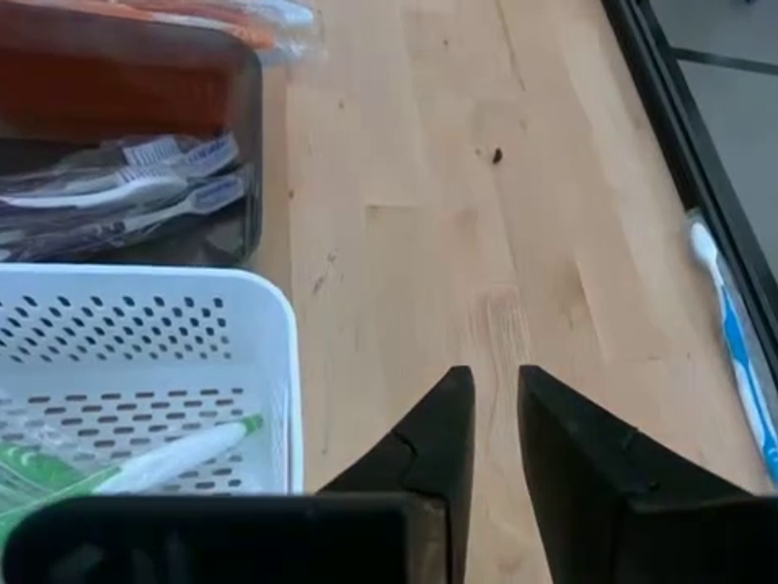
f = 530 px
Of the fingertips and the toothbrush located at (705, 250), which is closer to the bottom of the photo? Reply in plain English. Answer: The fingertips are closer to the bottom edge than the toothbrush located at (705, 250).
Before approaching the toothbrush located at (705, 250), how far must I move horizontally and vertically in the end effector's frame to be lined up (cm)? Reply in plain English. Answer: To line the gripper up with the toothbrush located at (705, 250) in its own frame, it should move 17.7 cm to the right and 4.6 cm down.
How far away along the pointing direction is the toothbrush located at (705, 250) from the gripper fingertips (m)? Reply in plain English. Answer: The approach-axis offset between the TCP and the toothbrush located at (705, 250) is 0.267 m.
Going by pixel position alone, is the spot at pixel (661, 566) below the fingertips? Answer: Yes.
